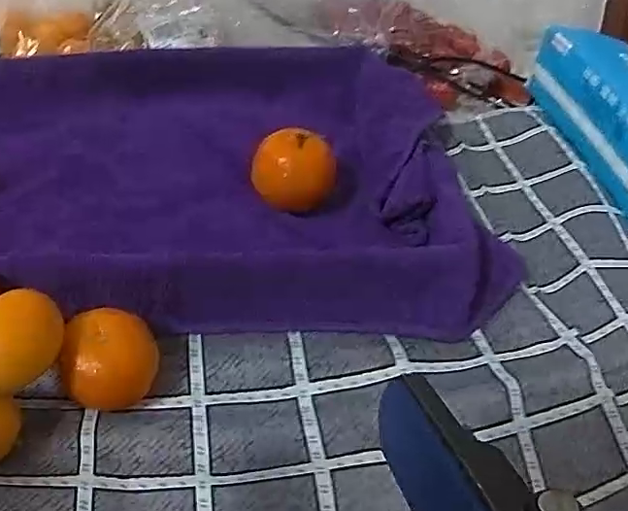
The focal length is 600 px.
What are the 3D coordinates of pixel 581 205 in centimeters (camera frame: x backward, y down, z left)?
(-33.1, -2.6, -16.2)

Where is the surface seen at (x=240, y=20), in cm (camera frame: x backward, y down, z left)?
(-39.7, -16.5, 4.7)

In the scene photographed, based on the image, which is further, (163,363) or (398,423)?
(163,363)

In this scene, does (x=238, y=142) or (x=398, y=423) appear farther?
(x=238, y=142)

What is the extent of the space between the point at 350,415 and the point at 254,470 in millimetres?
45

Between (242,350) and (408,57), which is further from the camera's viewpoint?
(408,57)

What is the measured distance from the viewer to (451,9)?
47.1 cm

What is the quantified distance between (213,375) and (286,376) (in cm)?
3.0

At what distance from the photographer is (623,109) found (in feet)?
1.073

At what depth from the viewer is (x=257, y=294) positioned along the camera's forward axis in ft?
0.812

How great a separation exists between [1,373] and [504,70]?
1.342ft

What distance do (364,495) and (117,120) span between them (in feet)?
0.919

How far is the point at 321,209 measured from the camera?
319mm

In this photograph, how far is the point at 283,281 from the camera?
0.246 metres

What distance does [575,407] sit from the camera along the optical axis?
235 millimetres

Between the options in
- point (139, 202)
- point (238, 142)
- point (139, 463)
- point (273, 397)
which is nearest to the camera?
point (139, 463)

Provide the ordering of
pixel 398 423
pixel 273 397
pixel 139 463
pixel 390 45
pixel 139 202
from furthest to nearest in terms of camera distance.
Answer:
pixel 390 45 > pixel 139 202 > pixel 273 397 > pixel 139 463 > pixel 398 423

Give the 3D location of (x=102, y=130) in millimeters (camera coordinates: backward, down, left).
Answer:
(-357, -80, 133)

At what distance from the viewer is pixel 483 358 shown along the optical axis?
25.6 cm

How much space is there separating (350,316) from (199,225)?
3.71 inches

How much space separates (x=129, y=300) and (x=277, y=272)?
6.2 centimetres

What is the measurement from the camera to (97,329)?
21.3cm

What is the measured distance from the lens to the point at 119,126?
361 millimetres
